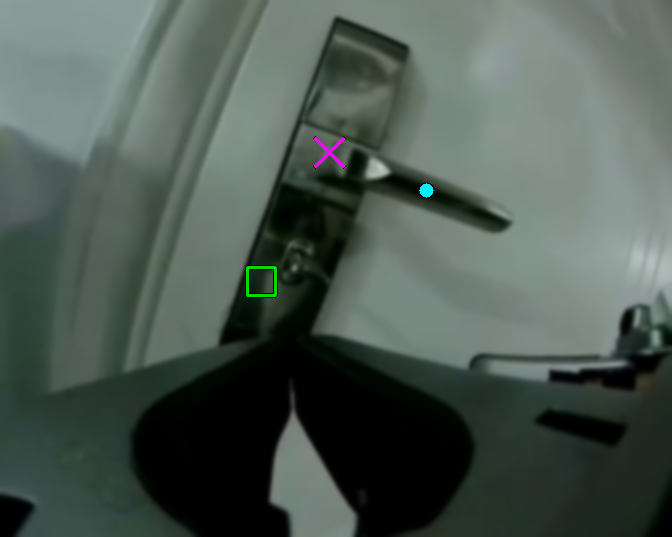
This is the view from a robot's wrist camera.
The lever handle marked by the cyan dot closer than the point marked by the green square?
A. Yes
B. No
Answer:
A.
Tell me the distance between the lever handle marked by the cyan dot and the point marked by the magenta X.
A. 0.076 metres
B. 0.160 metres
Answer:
A.
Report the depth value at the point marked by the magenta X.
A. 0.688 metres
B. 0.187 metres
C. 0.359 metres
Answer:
B.
